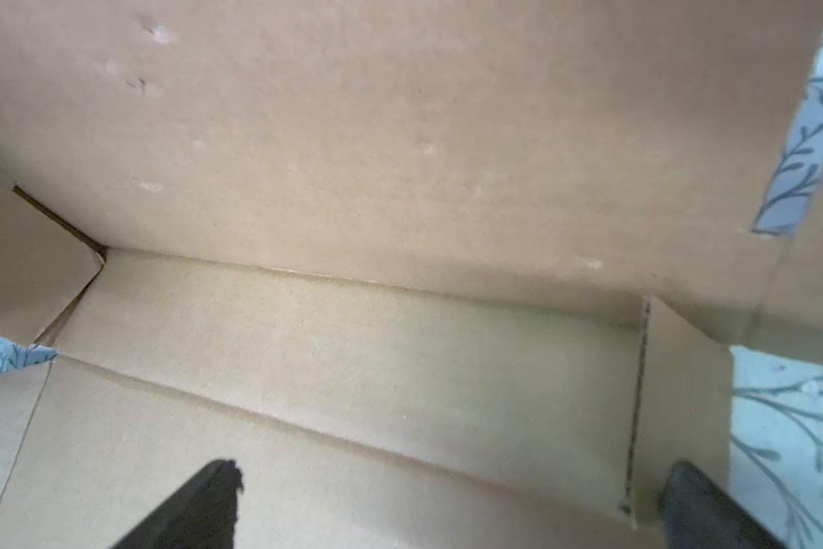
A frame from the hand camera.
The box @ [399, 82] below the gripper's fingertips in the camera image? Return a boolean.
False
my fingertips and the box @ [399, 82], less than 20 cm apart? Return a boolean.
True
